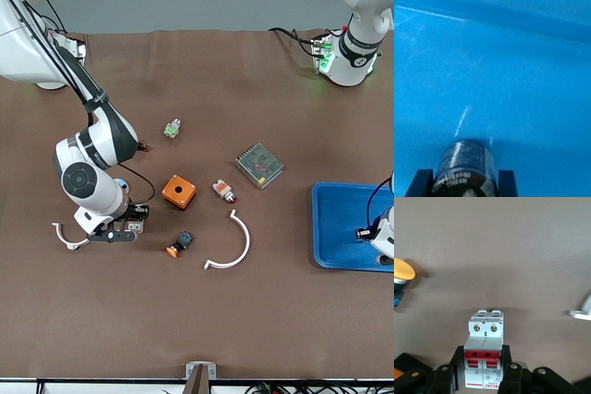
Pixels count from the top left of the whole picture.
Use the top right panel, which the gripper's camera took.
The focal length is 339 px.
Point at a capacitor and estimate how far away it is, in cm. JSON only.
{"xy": [462, 189], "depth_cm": 14.1}
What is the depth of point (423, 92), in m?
0.182
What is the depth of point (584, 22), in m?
0.140
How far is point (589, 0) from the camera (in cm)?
13.7
